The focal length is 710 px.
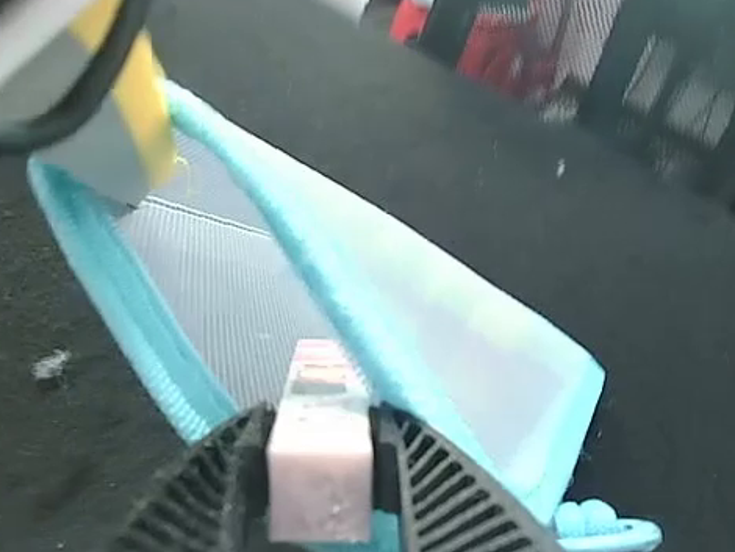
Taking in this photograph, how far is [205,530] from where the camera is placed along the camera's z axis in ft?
0.308

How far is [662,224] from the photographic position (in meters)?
0.367

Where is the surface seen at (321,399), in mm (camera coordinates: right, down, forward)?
(-9, 24, 135)

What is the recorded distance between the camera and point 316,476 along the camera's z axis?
0.116 metres

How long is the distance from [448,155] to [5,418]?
9.74 inches

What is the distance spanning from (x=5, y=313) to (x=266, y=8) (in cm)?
28.8

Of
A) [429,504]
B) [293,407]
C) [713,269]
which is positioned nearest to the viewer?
[429,504]

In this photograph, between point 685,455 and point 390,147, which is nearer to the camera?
point 685,455

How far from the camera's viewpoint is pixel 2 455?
221mm

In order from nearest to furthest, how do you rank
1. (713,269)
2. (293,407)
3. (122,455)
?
(293,407), (122,455), (713,269)

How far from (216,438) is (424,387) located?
40mm

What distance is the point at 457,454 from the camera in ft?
0.357

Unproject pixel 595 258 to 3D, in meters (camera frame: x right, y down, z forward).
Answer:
(0.108, -0.008, 0.338)

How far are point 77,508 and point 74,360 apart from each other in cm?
5.7

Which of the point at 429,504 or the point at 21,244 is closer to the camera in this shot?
the point at 429,504

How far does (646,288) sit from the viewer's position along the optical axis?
32.8 centimetres

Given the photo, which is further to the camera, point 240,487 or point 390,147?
point 390,147

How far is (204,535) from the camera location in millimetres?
93

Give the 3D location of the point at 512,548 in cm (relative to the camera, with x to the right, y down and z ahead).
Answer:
(1.9, 3.5, 9.1)

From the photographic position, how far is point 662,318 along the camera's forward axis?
315 millimetres

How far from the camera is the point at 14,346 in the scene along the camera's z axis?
250mm

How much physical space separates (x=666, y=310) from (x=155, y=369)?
246 mm

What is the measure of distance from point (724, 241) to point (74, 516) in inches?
12.75
